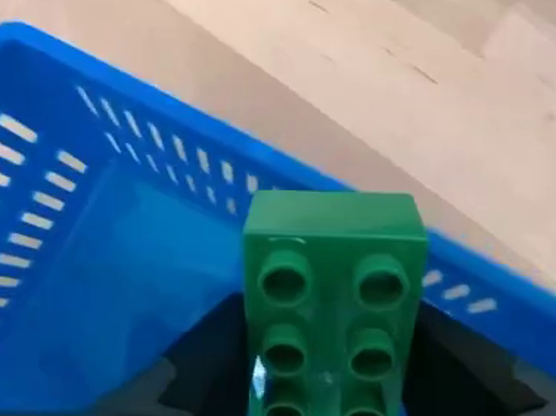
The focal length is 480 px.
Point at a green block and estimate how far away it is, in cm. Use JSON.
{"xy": [334, 242], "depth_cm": 7.5}
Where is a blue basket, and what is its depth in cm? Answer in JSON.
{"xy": [42, 255], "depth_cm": 14.7}
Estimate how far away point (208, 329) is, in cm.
8.6
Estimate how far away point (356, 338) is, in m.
0.080
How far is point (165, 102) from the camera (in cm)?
10.2
